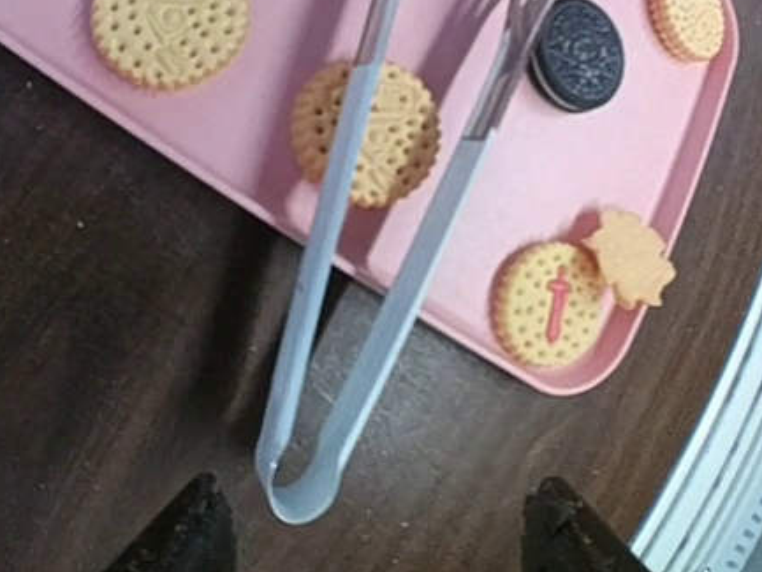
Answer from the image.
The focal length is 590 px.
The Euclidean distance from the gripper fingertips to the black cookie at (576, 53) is 18.0 cm.
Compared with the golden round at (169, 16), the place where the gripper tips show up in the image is lower.
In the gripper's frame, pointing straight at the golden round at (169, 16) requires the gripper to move up.
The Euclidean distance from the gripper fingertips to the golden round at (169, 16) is 14.4 cm.
